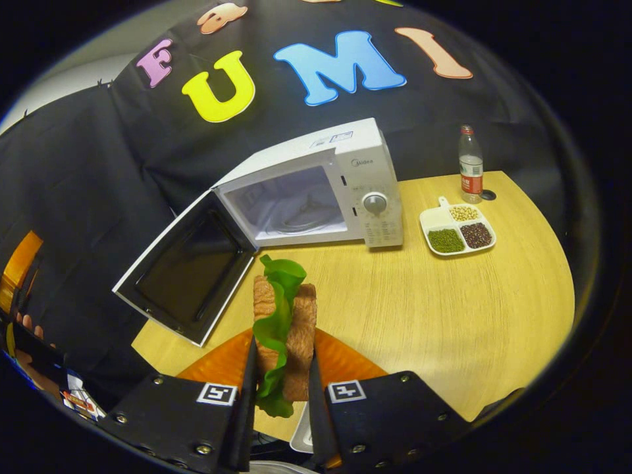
Q: Which of these is closer to the viewer: point (194, 298) or point (307, 348)?
A: point (307, 348)
Q: What's the as-the-crow-flies distance from point (194, 298) to point (236, 210)?
A: 26.4 cm
Q: Which one's nearer, point (439, 307) or point (236, 210)?
A: point (439, 307)
